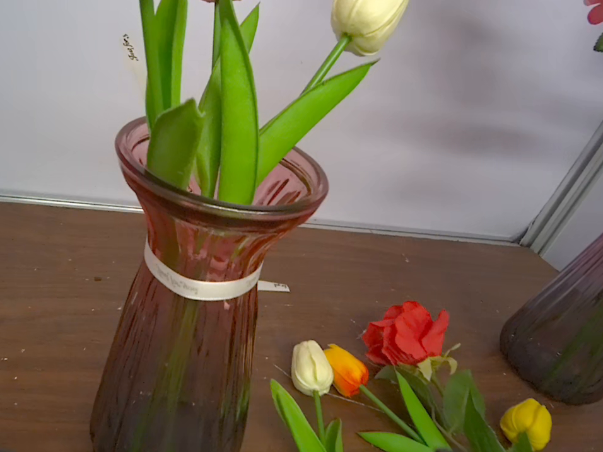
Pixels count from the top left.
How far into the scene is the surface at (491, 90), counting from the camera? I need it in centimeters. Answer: 65.5 cm.
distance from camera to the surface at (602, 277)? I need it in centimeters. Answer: 46.5 cm.
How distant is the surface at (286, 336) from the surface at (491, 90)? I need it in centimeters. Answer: 45.0 cm.
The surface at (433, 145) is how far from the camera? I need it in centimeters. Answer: 67.4 cm.
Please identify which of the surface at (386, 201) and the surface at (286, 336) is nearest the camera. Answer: The surface at (286, 336).
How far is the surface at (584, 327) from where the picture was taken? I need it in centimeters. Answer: 47.6 cm.
